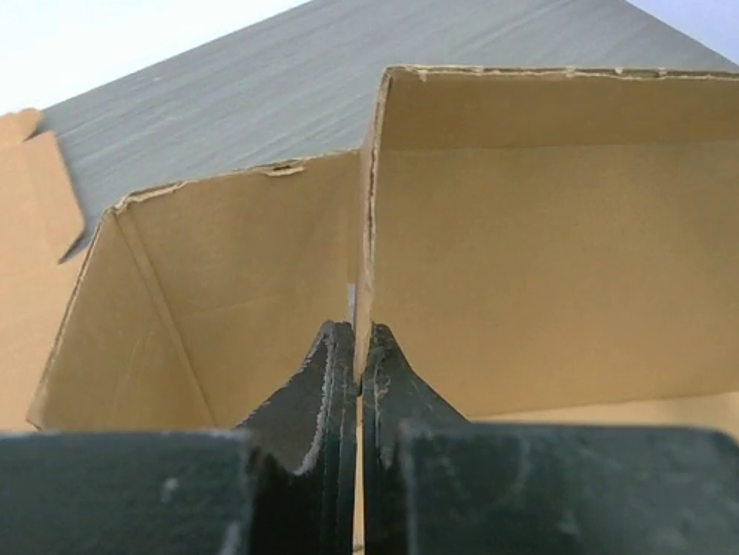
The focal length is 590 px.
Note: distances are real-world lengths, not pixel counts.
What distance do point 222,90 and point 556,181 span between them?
1.244ft

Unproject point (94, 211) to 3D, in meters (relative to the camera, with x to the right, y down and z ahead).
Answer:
(-0.194, -0.047, 0.411)

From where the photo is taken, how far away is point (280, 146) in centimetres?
45.1

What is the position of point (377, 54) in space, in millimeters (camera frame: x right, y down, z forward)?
(7, -200, 521)

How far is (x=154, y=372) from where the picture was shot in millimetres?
179

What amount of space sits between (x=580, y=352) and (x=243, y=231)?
0.168 m

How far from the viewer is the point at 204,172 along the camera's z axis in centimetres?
43.4

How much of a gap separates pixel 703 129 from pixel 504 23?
1.435ft

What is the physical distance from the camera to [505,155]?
0.169 m

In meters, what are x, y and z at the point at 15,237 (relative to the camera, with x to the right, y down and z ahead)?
(-0.241, -0.027, 0.394)

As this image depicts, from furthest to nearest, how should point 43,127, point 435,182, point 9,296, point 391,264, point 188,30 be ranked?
point 188,30
point 43,127
point 9,296
point 391,264
point 435,182

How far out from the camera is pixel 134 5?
1.632ft

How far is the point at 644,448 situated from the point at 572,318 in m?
0.216

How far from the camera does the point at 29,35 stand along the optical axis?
1.509ft

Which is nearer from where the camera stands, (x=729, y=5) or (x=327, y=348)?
(x=327, y=348)

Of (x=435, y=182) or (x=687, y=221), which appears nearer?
(x=435, y=182)

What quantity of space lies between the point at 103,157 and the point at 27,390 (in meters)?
0.188

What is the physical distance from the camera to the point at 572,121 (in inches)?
6.13

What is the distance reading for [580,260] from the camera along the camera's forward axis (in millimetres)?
210

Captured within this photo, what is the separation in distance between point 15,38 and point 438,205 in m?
0.440

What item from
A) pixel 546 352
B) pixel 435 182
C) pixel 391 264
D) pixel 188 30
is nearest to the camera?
pixel 435 182

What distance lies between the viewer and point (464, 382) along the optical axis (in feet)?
0.876

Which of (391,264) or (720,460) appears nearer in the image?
(720,460)
